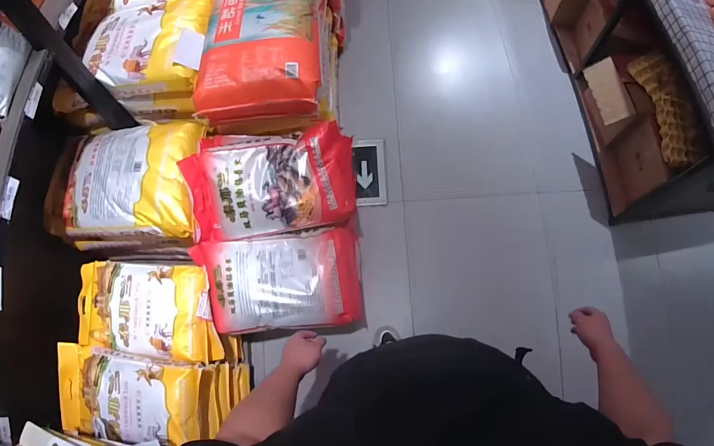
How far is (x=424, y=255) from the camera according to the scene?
1672mm

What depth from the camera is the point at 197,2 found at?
119.0 cm

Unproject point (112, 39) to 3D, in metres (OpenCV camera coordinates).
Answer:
(-0.897, -0.630, 1.131)

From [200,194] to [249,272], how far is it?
28.3 cm

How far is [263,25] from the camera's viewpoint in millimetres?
1049

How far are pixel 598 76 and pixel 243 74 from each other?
144.2 centimetres

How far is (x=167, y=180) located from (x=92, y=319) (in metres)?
0.544

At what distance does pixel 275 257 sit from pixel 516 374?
0.868 meters

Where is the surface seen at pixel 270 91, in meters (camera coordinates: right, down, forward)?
(-0.245, -0.359, 1.051)

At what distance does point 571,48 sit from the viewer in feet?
5.957

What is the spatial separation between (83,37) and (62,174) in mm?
536

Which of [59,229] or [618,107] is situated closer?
[59,229]

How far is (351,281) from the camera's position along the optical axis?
122.4 centimetres

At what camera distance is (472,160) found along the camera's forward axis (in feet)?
5.847

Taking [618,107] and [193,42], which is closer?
[193,42]

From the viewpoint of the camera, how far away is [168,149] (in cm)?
122.7

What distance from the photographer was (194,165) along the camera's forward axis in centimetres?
116.1

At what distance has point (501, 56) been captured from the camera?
193.0 cm

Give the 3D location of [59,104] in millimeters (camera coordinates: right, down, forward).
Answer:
(-1100, -404, 1117)

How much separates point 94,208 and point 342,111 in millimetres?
1181
